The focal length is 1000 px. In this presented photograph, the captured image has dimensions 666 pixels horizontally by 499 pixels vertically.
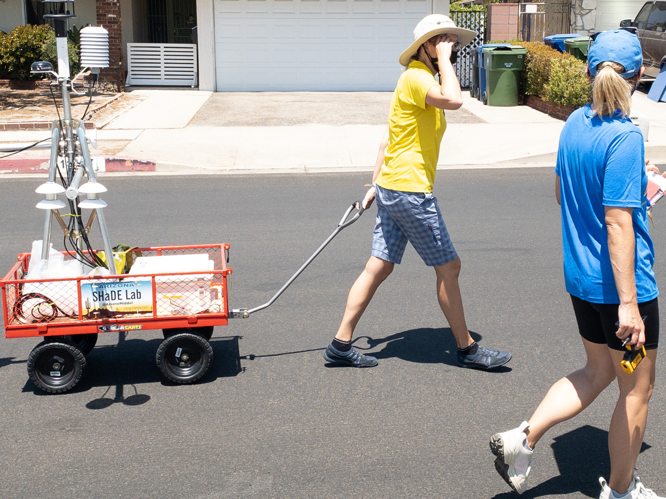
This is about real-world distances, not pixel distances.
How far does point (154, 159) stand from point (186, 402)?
8735 mm

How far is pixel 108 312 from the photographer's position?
5171mm

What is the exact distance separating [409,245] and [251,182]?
3709 millimetres

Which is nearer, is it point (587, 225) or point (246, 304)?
point (587, 225)

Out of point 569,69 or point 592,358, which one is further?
point 569,69

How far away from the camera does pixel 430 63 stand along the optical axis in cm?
519

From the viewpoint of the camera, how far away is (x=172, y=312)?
5221mm

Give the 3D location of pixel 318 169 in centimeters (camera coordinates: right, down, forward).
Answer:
(-18, -104, 1297)

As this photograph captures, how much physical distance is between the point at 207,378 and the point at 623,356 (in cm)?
256

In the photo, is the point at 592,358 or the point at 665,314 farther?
the point at 665,314

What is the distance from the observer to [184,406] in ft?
16.5

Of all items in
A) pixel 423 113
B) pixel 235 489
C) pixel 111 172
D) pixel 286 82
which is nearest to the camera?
pixel 235 489

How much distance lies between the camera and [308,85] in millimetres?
22777

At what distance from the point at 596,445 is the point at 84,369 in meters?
2.69

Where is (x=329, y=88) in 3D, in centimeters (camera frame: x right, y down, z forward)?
(-7, -369, 2280)

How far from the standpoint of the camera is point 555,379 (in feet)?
17.2

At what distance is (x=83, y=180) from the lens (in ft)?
25.6

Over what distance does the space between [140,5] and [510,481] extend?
23.5 meters

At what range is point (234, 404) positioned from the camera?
506cm

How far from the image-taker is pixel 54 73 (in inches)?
201

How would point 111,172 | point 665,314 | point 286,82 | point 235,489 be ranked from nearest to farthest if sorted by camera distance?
1. point 235,489
2. point 665,314
3. point 111,172
4. point 286,82

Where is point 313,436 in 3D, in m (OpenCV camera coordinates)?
(-0.09, 0.86, 4.64)

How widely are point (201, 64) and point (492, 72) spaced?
7119 millimetres
